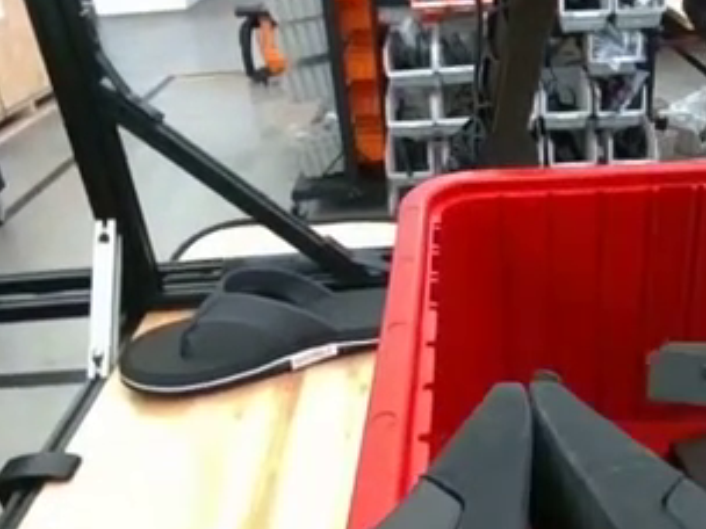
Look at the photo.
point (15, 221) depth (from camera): 11 ft
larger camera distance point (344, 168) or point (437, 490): point (344, 168)
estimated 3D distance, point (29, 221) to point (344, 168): 5 ft
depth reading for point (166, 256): 3 ft
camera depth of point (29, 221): 11 ft
